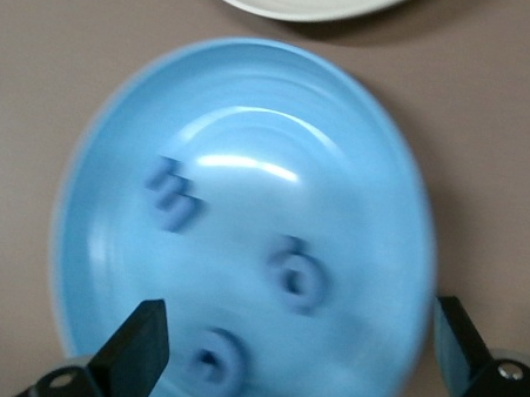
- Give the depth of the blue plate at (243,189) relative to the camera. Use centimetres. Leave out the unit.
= 23.4
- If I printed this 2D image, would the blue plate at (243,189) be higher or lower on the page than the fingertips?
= higher
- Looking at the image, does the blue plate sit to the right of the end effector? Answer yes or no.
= no
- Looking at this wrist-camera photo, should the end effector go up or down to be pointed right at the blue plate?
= up
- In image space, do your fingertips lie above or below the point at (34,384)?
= above
